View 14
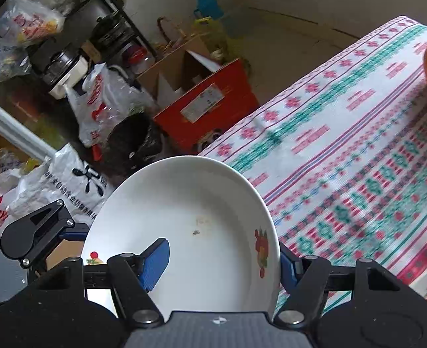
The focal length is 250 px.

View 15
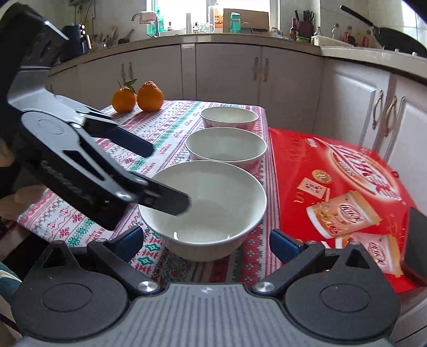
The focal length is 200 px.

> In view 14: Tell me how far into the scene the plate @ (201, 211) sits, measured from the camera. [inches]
roughly 6.8 inches
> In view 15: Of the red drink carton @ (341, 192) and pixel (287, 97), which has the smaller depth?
the red drink carton @ (341, 192)
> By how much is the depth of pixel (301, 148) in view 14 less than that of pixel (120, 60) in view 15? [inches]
31.9 inches
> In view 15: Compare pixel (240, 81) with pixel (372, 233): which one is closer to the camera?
pixel (372, 233)
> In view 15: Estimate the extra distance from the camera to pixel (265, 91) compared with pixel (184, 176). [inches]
roughly 32.8 inches
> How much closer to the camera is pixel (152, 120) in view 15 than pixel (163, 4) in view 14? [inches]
29.7 inches
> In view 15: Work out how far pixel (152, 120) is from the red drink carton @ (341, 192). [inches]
roughly 18.1 inches
